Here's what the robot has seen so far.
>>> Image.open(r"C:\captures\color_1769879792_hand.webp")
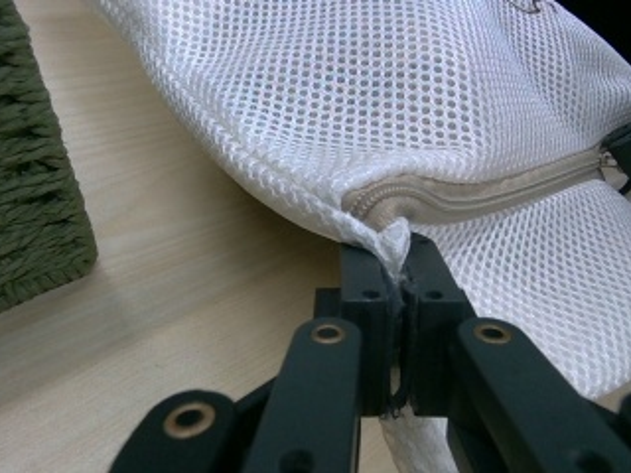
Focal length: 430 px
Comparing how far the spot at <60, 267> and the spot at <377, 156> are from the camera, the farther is the spot at <60, 267>.
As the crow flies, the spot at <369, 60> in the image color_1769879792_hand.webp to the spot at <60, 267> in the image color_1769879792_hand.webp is 13 cm.
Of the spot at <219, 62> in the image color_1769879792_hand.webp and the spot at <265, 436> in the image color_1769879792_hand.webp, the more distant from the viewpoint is the spot at <219, 62> in the image color_1769879792_hand.webp.
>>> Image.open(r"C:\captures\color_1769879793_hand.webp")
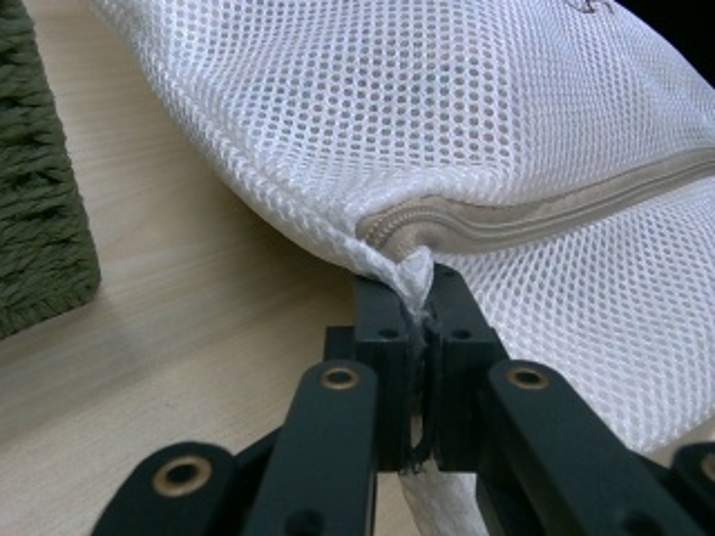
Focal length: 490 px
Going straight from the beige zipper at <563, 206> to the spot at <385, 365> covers 11 cm.
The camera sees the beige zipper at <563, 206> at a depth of 16 cm.
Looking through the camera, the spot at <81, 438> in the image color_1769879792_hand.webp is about 14 cm away.
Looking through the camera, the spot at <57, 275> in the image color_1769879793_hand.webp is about 15 cm away.
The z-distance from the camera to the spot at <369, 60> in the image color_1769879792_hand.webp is 15 cm.
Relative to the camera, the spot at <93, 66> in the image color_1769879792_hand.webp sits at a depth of 27 cm.
